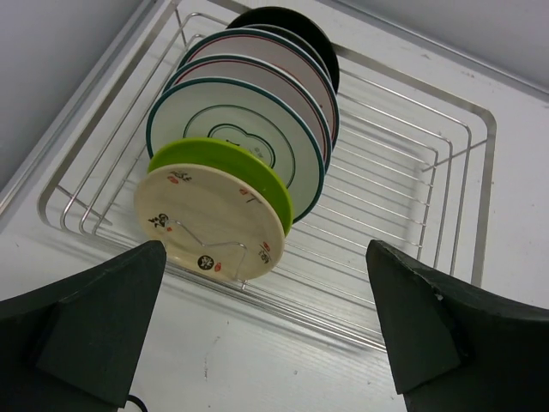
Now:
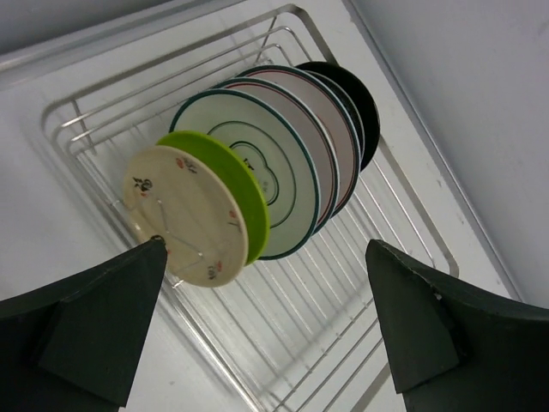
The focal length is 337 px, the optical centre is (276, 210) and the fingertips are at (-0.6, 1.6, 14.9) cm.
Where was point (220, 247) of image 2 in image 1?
[255, 228]
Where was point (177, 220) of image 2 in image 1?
[204, 230]
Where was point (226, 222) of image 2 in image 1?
[244, 202]
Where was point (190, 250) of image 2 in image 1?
[232, 248]
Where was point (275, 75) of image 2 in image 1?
[206, 50]
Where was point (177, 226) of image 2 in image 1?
[208, 235]
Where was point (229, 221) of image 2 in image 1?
[246, 200]
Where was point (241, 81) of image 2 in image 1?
[180, 74]
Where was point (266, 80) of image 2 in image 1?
[200, 57]
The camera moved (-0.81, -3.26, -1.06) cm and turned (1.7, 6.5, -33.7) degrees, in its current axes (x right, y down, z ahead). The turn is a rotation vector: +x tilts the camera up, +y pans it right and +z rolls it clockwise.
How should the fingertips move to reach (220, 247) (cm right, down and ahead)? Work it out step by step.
Same point in image 1: (255, 228)
Lens distortion: small
Without the rotation = (255, 228) rotated by (-1.7, -6.5, 33.7) degrees = (209, 212)
Parallax in y = 212 - 247 = -35 px
Pixels from centre = 212 - 210 = 2 px
Depth = (focal length · move down - pixels from centre · move ahead) / parallax = (337 · (-3.26) - 2 · (-1.06)) / (-35) = (-1098.62 - (-2.12)) / (-35) = -1096.5 / (-35) = 31.3 cm
Right of the camera = (x - centre x) · depth / focal length = (220 - 276) · 31.3 / 337 = -5.2 cm
Down from the camera = (y - centre y) · depth / focal length = (247 - 210) · 31.3 / 337 = 3.4 cm
Offset = (right, down, depth) - fingertips = (-5.2, 3.4, 31.3) - (-0.6, 1.6, 14.9) = (-4.6, 1.8, 16.4) cm
Would closing now pinch that exact spot? no
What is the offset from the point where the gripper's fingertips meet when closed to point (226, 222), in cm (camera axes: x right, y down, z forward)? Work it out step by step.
Same point in image 1: (244, 202)
Lens distortion: small
Without the rotation = (244, 202) rotated by (-1.7, -6.5, 33.7) degrees = (214, 184)
Parallax in y = 184 - 222 = -38 px
Pixels from centre = 184 - 210 = -26 px
Depth = (focal length · move down - pixels from centre · move ahead) / parallax = (337 · (-3.26) - (-26) · (-1.06)) / (-38) = (-1098.62 - 27.56) / (-38) = -1126.18 / (-38) = 29.6 cm
Right of the camera = (x - centre x) · depth / focal length = (226 - 276) · 29.6 / 337 = -4.4 cm
Down from the camera = (y - centre y) · depth / focal length = (222 - 210) · 29.6 / 337 = 1.1 cm
Offset = (right, down, depth) - fingertips = (-4.4, 1.1, 29.6) - (-0.6, 1.6, 14.9) = (-3.8, -0.5, 14.7) cm
Would closing now pinch that exact spot? no
